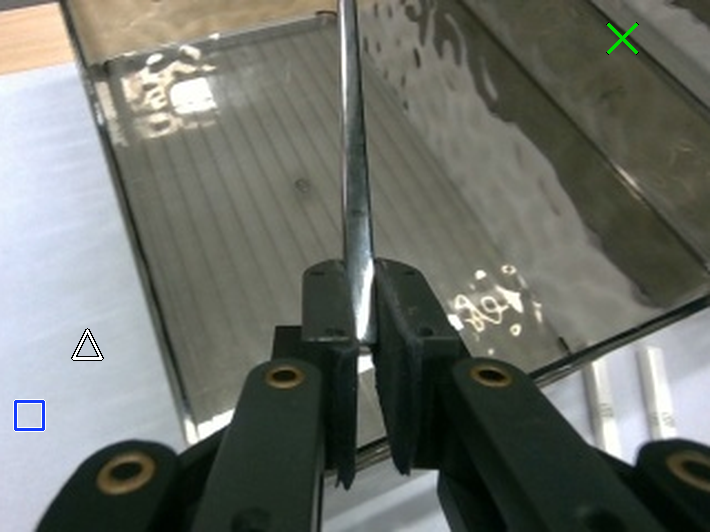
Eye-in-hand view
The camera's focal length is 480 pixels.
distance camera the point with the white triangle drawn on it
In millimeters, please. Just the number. 188
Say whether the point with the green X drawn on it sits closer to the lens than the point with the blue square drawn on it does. no
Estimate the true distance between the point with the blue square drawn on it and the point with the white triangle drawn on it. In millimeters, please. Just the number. 32
